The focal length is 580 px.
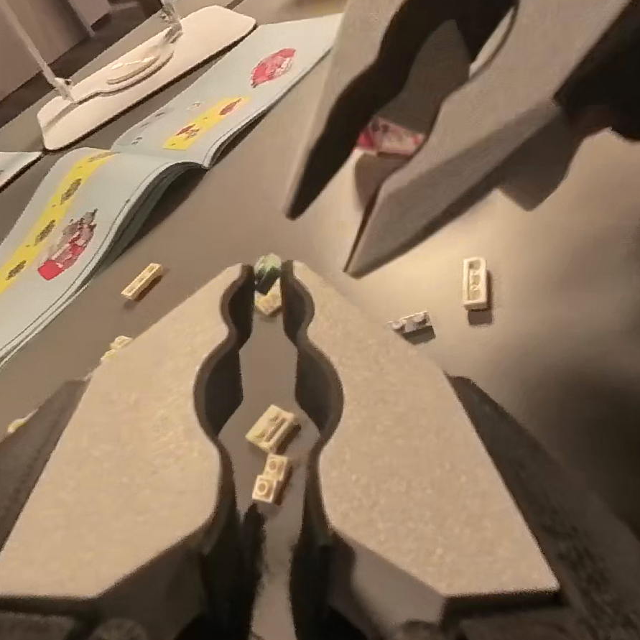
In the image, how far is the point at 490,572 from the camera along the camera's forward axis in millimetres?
68

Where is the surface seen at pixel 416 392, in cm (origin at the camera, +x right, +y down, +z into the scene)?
(1.5, 1.2, 9.5)

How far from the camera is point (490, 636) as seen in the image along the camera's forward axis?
62 millimetres

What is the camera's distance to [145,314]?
288 mm

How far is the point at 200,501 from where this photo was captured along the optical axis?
0.240 ft

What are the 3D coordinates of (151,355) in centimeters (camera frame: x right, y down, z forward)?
(-3.0, 0.6, 9.9)

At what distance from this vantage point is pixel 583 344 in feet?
0.633

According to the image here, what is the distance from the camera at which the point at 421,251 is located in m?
0.249

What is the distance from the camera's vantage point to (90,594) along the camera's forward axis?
0.061 m

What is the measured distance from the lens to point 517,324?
0.207m

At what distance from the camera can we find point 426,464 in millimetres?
82
